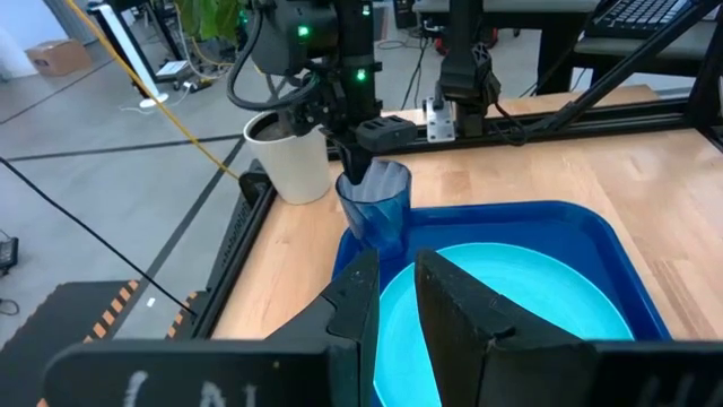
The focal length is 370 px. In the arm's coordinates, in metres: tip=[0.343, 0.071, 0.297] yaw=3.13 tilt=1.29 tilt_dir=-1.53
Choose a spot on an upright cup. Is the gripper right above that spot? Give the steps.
Upright cup: at (375, 211)
Spot straight below the gripper: below the picture
Error right in the picture ≈ -0.032 m
Error up in the picture ≈ 0.272 m
Picture right, in the arm's axes = (cos(yaw), sin(yaw)) = (cos(3.13), sin(3.13)) = (-1.000, 0.012)
Picture up, in the arm's axes = (-sin(yaw), cos(yaw)) = (-0.012, -1.000)
Move = error right × picture right + error up × picture up = -0.032 × (-1.000, 0.012) + 0.272 × (-0.012, -1.000) = (0.029, -0.272) m
Target = tip + move = (0.343, 0.071) + (0.029, -0.272) = (0.372, -0.201) m
Distance to move = √(0.029² + (-0.272)²) = 0.274 m
Lined up (within 0.02 m)? 0.274 ≥ 0.02, so no
